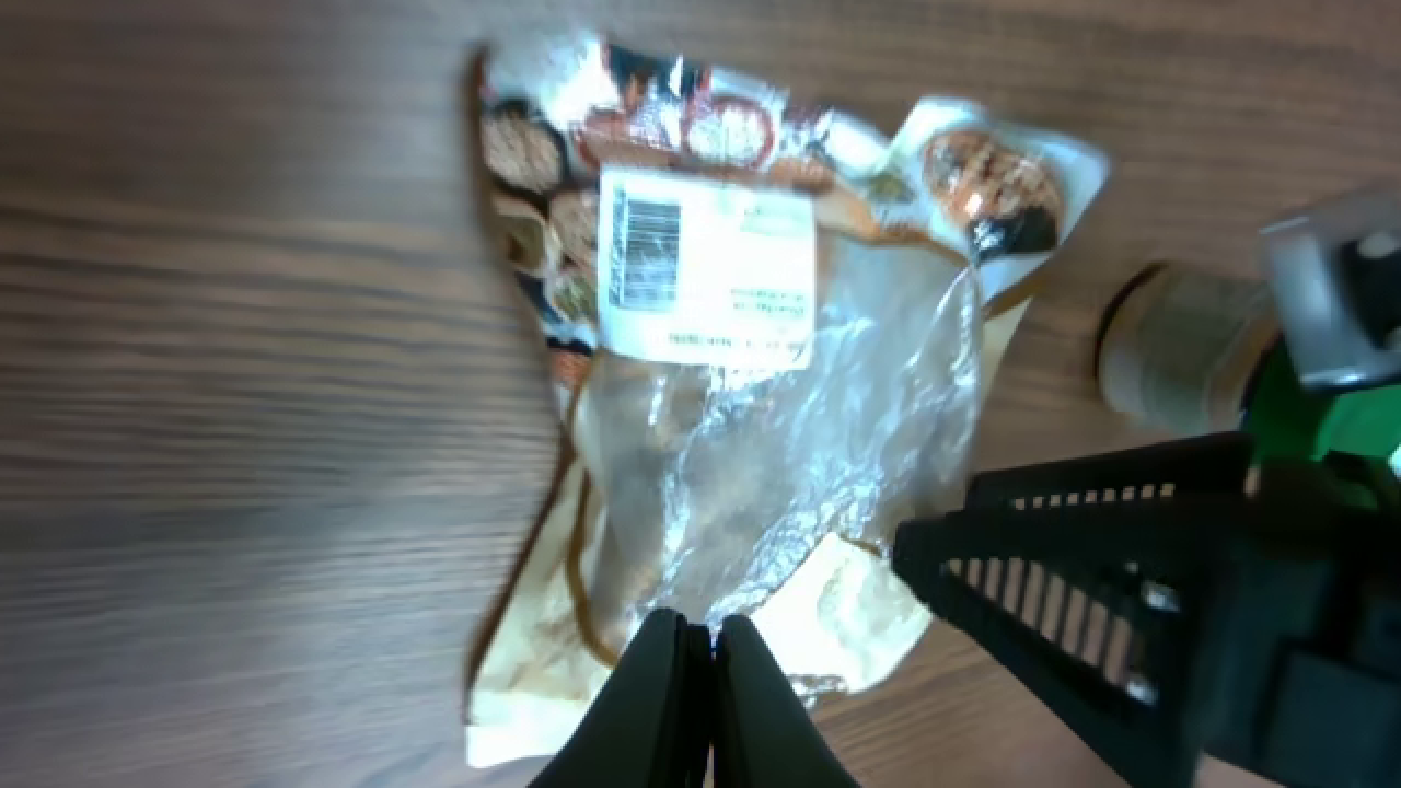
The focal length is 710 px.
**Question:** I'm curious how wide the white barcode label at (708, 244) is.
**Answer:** about 4.8 centimeters

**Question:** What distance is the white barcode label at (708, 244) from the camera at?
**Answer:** about 15.6 centimeters

